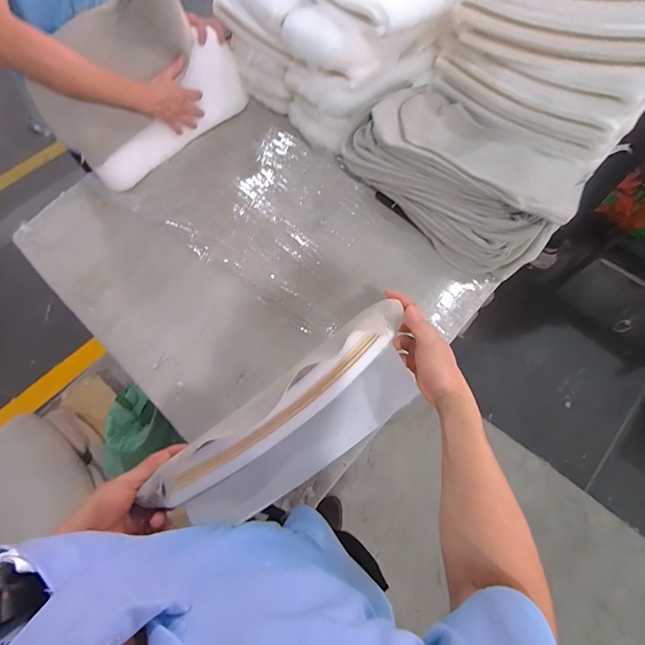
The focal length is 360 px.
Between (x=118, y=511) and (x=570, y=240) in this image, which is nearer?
(x=118, y=511)

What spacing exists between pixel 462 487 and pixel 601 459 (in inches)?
51.90

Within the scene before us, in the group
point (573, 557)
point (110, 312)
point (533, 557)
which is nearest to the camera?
point (533, 557)

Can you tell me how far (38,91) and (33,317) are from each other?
128.1cm

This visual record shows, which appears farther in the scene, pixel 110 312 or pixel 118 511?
pixel 110 312

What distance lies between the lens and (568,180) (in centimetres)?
77.1

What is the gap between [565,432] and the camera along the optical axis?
1.39 metres

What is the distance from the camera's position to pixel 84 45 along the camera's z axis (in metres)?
0.79

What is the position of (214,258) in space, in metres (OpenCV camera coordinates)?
(-0.258, -0.153, 0.866)

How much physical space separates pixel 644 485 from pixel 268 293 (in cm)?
149.5

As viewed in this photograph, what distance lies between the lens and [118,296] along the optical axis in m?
0.83

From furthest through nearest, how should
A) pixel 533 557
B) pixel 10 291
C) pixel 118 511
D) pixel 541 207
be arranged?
pixel 10 291 → pixel 541 207 → pixel 118 511 → pixel 533 557

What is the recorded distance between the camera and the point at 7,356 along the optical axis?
1651 millimetres

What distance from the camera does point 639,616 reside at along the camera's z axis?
3.609ft

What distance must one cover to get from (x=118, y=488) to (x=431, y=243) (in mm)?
767

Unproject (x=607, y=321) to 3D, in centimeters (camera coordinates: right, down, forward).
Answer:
(125.1, -0.4, 159.6)

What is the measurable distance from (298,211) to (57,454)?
48.19 inches

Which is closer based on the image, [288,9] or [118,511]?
[118,511]

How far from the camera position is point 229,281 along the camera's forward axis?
83.4 centimetres

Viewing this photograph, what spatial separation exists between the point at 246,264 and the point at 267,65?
0.54m

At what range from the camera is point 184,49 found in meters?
0.89

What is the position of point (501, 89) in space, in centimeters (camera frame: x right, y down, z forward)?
(41.7, -54.2, 84.7)

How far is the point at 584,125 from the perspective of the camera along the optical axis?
2.617 feet
